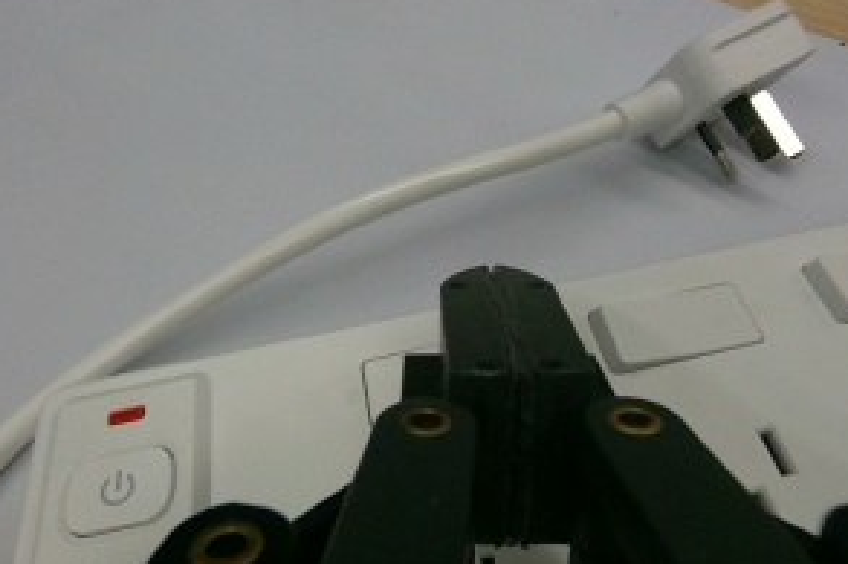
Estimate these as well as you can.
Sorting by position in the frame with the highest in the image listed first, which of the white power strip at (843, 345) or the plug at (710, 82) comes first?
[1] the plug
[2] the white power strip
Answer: 1
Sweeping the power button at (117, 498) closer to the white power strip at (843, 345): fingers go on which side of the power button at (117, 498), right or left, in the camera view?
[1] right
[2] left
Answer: 2
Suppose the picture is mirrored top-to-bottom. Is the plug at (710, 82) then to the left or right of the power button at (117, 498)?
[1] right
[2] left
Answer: 1
